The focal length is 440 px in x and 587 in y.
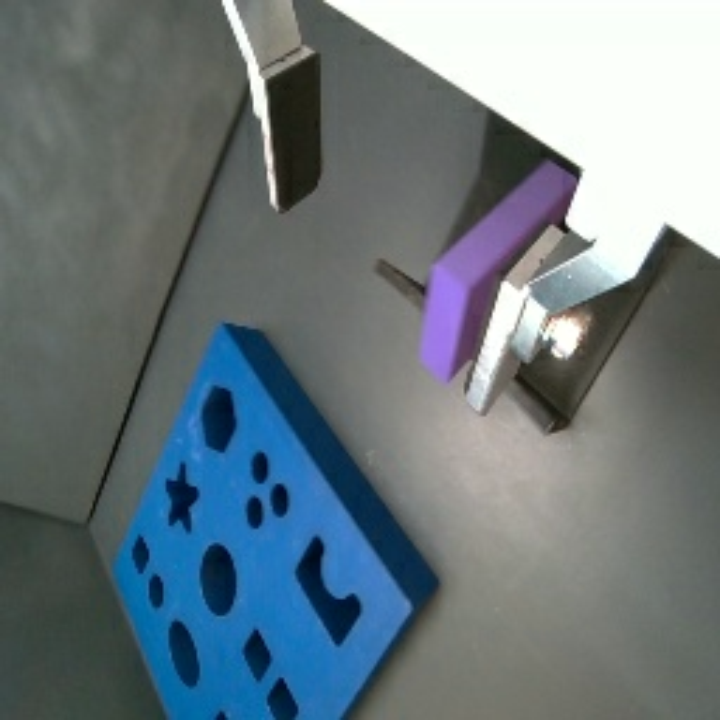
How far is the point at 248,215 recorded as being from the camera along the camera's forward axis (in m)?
0.429

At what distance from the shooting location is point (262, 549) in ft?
1.090

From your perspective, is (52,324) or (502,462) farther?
(52,324)

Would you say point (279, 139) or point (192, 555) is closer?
point (279, 139)

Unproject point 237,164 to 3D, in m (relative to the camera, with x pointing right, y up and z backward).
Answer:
(-0.115, 0.150, -0.442)

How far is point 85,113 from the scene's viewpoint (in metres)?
0.414

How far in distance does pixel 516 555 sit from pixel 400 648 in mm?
102

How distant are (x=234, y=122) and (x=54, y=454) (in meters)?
0.352

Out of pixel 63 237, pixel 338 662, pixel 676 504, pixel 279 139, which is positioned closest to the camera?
pixel 279 139

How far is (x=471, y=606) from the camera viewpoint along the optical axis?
0.979 feet

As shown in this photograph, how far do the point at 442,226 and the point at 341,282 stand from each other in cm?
9.1

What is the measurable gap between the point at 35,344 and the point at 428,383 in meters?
0.422

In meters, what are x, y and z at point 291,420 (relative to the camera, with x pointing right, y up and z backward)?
(-0.046, -0.032, -0.333)

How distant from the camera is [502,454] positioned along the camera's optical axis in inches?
11.57

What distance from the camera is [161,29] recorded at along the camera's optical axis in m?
0.403

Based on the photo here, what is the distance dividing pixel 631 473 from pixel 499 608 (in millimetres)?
104

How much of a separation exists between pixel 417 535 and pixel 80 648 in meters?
0.381

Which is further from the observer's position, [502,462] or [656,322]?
[502,462]

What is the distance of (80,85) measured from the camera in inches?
15.99

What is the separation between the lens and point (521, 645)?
280 mm

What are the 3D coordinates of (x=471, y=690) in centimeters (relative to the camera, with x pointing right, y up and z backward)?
(8.1, -16.6, -29.5)

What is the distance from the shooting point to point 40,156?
41.7 cm

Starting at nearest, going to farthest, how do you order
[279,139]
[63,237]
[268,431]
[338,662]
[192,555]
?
1. [279,139]
2. [338,662]
3. [268,431]
4. [192,555]
5. [63,237]
